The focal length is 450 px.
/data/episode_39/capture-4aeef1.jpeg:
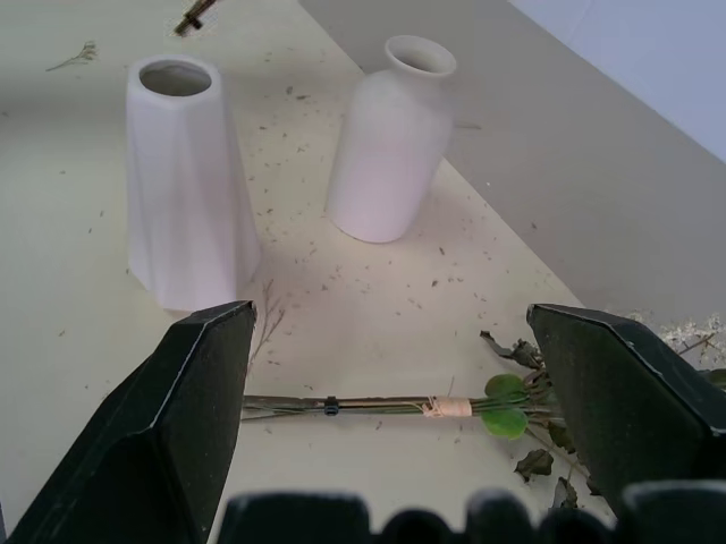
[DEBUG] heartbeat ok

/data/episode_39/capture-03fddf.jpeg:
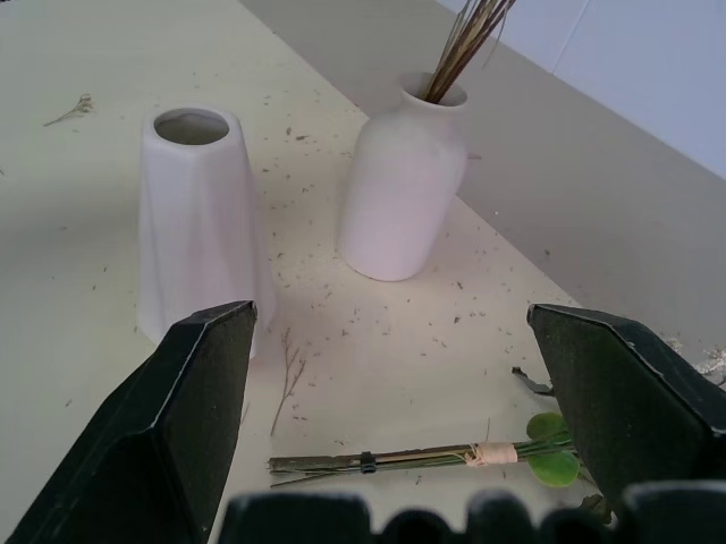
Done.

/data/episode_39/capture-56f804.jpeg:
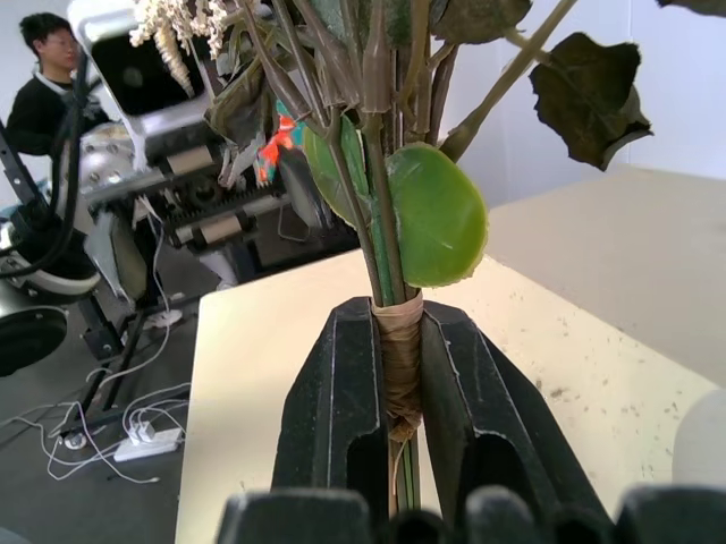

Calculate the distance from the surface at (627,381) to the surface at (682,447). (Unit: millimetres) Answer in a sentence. I get 66 mm.
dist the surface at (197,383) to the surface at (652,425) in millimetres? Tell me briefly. Roughly 402 mm in a straight line.
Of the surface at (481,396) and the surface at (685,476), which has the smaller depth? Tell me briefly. Going with the surface at (481,396).
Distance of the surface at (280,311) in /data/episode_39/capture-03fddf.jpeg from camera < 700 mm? Yes
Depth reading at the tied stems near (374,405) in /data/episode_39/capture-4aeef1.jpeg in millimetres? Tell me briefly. Depth: 257 mm.
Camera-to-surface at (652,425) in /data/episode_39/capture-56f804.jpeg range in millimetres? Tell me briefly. Roughly 301 mm from the viewpoint.
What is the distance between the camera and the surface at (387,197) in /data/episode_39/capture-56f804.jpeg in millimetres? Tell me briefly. Somewhere near 82 mm.
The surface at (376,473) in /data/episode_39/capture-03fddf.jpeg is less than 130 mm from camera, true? No
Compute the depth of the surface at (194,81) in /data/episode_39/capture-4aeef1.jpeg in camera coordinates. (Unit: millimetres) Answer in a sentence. It's about 212 mm away.
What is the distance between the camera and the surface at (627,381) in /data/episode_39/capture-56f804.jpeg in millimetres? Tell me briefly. Maybe 343 mm.
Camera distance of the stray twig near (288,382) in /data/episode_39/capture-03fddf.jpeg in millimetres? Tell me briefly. Depth: 272 mm.
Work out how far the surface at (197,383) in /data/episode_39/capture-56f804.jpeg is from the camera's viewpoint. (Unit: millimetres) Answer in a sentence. That's 467 mm.
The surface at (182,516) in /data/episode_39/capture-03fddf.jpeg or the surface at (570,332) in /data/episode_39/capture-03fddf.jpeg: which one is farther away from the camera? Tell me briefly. The surface at (570,332) in /data/episode_39/capture-03fddf.jpeg, I'd say.
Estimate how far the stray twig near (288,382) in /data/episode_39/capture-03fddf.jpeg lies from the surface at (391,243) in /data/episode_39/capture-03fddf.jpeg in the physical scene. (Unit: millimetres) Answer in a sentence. I'd say 118 mm.
